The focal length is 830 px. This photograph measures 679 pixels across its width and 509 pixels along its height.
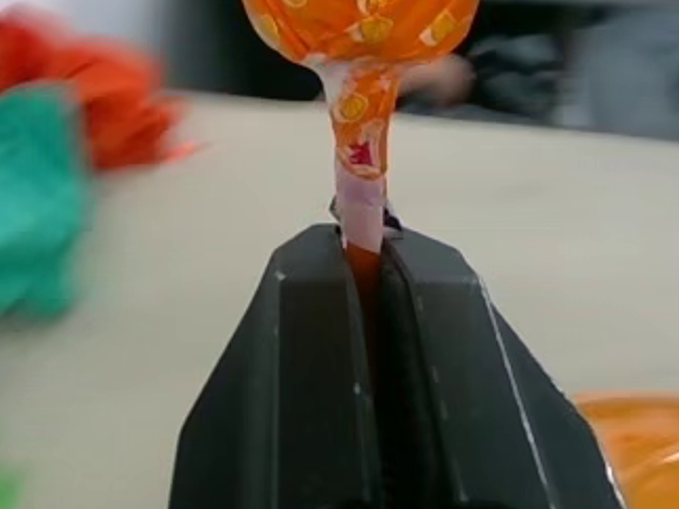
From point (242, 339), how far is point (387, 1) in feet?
0.140

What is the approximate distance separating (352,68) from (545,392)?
47 mm

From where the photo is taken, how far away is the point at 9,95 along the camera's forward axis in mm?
633

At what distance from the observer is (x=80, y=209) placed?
0.582 m

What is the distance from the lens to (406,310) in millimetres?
76

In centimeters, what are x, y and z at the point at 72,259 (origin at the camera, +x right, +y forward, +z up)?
(-19.3, 59.2, -0.3)

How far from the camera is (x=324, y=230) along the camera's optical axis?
0.327 ft

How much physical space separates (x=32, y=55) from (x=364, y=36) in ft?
2.219

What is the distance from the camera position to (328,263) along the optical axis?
0.085 m

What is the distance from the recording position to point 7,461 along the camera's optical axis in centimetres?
43.6

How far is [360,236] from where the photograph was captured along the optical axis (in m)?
0.094

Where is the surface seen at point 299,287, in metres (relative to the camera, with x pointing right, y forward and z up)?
(-0.004, 0.078, -0.003)

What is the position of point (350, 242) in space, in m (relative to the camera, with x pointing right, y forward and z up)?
(0.001, 0.094, 0.001)

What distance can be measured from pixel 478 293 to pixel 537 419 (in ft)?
0.051

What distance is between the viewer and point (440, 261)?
0.085 meters

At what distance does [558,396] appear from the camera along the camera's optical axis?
0.069m

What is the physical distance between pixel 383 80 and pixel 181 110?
745 mm
